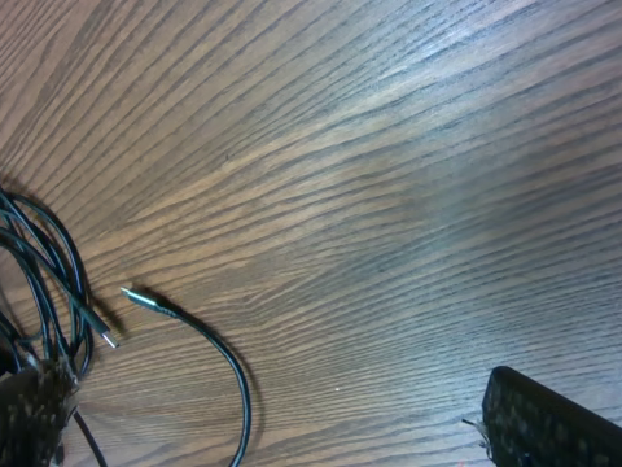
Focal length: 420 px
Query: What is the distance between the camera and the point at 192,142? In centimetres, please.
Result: 23
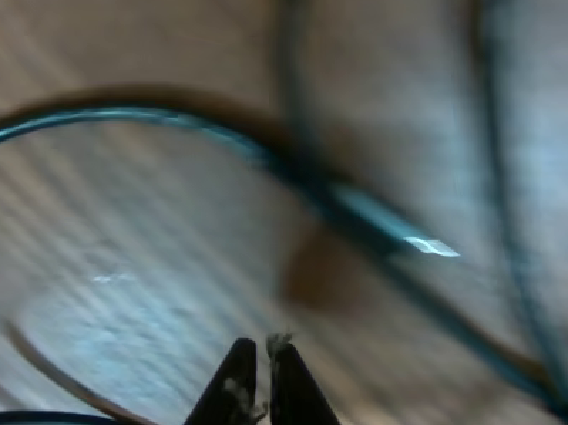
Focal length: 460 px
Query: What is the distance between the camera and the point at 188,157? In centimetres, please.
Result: 10
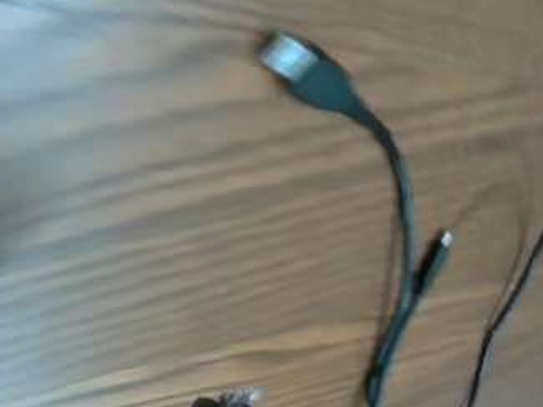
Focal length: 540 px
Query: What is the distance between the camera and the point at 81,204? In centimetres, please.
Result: 16
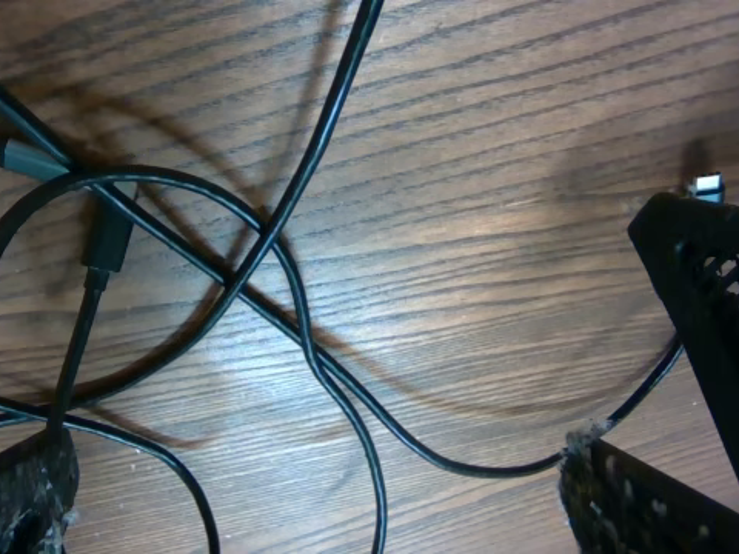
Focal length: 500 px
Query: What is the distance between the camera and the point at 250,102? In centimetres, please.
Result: 15
